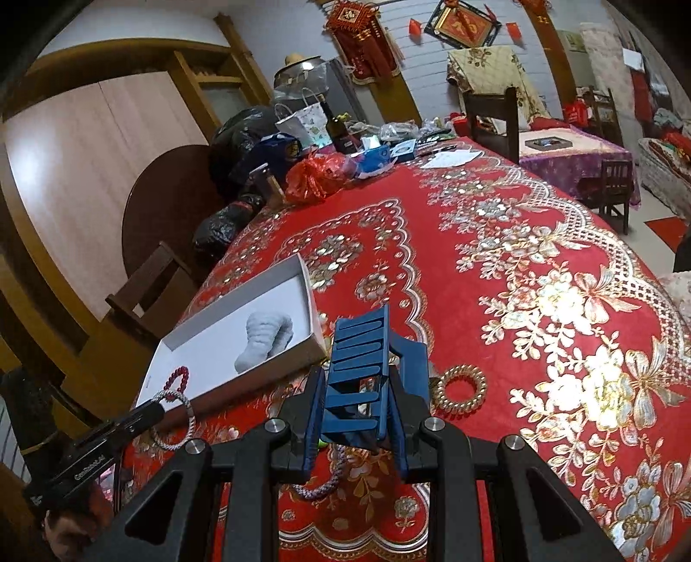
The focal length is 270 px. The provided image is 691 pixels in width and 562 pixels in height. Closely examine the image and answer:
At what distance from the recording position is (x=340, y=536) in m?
0.135

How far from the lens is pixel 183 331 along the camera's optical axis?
445 mm

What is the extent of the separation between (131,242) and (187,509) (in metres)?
1.332

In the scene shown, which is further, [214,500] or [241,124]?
[241,124]

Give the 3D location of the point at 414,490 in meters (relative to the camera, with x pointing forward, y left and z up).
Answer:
(0.144, -0.045, -0.123)

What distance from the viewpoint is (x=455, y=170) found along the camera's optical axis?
0.518 metres

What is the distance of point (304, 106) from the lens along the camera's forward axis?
61.50 inches

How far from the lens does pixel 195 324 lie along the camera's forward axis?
444mm

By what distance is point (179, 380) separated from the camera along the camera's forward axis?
362 mm

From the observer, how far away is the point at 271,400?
0.259 m

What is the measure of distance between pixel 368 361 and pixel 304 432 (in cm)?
4.3

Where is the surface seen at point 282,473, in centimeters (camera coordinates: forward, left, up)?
(6.2, 1.8, -4.6)

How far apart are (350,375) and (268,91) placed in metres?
2.984

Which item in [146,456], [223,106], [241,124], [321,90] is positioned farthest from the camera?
[223,106]

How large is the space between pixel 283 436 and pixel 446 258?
29.1cm

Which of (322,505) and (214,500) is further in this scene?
(322,505)

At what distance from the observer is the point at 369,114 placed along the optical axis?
218.7cm

